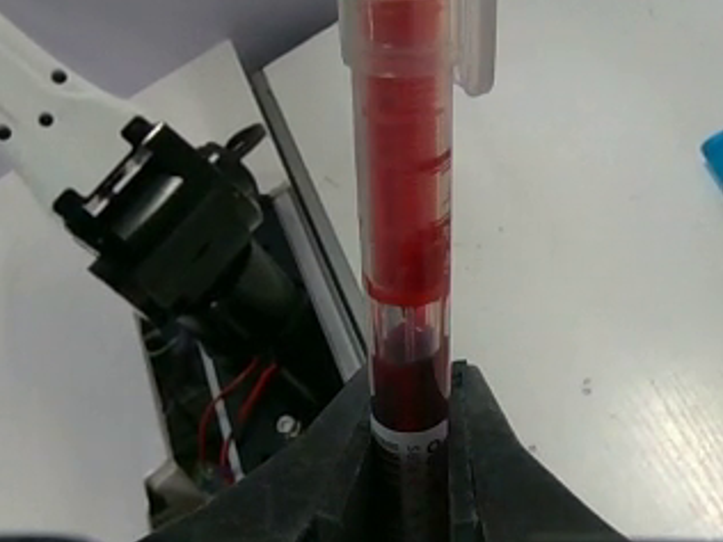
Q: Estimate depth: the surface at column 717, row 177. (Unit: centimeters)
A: 45cm.
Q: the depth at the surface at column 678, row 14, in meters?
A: 0.54m.
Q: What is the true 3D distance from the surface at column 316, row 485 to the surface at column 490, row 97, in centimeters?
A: 51cm.
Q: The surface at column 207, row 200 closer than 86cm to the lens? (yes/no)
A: Yes.
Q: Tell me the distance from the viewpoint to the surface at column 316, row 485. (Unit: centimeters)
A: 9cm.
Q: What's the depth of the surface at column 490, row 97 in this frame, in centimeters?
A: 57cm.
